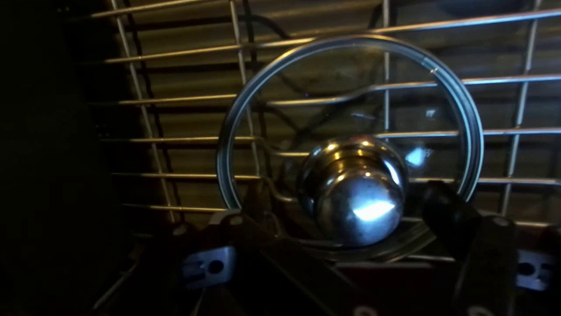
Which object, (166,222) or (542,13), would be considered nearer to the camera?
(542,13)

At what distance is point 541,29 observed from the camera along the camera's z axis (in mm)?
178

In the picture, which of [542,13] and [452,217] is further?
[542,13]

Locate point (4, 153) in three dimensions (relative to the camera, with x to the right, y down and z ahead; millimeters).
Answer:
(-160, -3, 185)

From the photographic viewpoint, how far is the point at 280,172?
0.247m

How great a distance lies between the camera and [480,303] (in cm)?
7.2

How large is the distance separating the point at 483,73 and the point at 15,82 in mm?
281

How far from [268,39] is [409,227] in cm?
16.1

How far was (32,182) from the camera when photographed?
0.201 m

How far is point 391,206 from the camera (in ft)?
0.493

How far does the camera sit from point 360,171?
15.2cm

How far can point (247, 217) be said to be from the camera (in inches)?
4.85

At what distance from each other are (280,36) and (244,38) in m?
0.025

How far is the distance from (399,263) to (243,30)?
196 mm

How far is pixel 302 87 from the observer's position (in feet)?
0.732

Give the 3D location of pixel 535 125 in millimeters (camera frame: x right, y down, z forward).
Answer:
(155, -21, 197)

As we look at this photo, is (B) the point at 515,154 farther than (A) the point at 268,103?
No

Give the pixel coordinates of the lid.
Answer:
(346,118)
